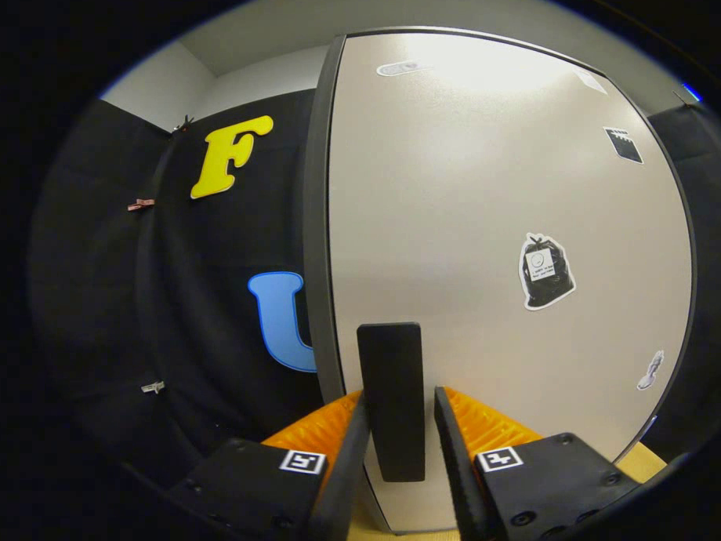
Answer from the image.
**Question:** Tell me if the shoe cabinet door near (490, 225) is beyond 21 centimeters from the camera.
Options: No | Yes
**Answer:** No

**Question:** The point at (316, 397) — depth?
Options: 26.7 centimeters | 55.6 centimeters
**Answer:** 55.6 centimeters

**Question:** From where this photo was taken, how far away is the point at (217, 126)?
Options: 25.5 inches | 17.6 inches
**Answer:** 25.5 inches

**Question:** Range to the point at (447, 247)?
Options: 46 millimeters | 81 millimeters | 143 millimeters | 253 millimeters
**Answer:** 143 millimeters

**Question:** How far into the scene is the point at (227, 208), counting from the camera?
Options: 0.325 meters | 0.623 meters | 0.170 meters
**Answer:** 0.623 meters

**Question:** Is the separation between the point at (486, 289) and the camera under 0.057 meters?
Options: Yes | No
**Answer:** No

